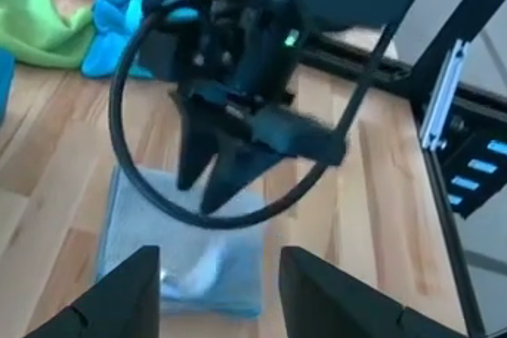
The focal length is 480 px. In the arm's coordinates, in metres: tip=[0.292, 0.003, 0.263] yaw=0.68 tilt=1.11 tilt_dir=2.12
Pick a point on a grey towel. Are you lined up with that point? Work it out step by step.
Grey towel: pixel (181, 257)
Going straight down, the gripper lands: below the image
Offset right in the image ≈ 0.053 m
Offset up in the image ≈ 0.185 m
Image right, in the arm's axes = (cos(yaw), sin(yaw)) = (cos(0.68), sin(0.68)) = (0.778, 0.629)
Image up, in the arm's axes = (-sin(yaw), cos(yaw)) = (-0.629, 0.778)
Move = offset right × image right + offset up × image up = 0.053 × (0.778, 0.629) + 0.185 × (-0.629, 0.778) = (-0.075, 0.177) m
Target = tip + move = (0.292, 0.003) + (-0.075, 0.177) = (0.217, 0.180) m
Distance to move = √((-0.075)² + 0.177²) = 0.192 m
Lined up (within 0.02 m)? 0.192 ≥ 0.02, so no
